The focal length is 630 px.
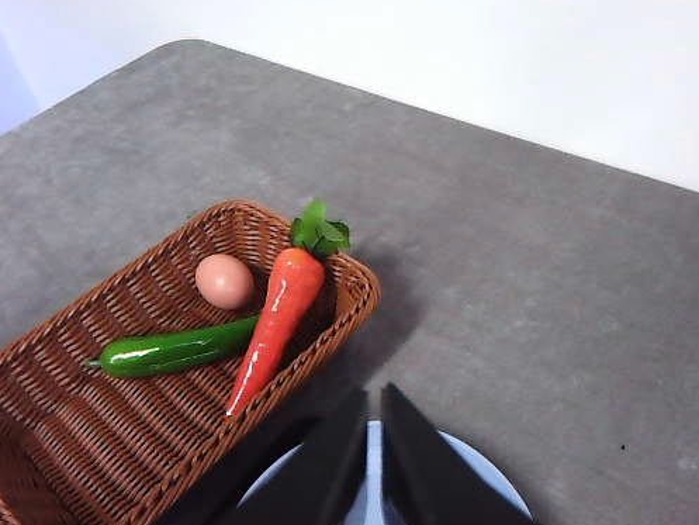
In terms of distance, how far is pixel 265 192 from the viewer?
685mm

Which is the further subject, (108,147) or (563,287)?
(108,147)

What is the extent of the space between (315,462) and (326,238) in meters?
0.41

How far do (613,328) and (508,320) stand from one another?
83 millimetres

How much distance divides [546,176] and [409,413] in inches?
23.05

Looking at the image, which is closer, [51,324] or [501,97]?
[51,324]

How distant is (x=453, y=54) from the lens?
0.69 meters

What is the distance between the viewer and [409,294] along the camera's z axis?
21.92 inches

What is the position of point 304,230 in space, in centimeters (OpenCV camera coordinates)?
(-3.5, -2.5, 49.6)

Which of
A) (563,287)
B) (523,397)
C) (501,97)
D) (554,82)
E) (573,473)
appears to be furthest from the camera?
(501,97)

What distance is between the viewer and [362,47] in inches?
30.44

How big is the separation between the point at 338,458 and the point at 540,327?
45.3 centimetres

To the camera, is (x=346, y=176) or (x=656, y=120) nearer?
(x=656, y=120)

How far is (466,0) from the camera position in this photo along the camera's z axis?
0.65 meters

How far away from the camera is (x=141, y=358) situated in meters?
0.49

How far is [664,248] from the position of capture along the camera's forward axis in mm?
558

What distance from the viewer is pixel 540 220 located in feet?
1.98

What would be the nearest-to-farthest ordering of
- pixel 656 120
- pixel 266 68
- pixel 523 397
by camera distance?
pixel 523 397, pixel 656 120, pixel 266 68

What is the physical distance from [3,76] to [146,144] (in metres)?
0.81

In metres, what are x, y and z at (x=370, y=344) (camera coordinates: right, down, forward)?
(0.018, 0.068, 0.524)

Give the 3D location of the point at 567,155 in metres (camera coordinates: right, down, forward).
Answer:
(0.232, -0.114, 0.668)

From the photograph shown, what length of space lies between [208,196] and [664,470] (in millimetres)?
498

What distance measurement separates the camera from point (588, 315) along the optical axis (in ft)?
1.69
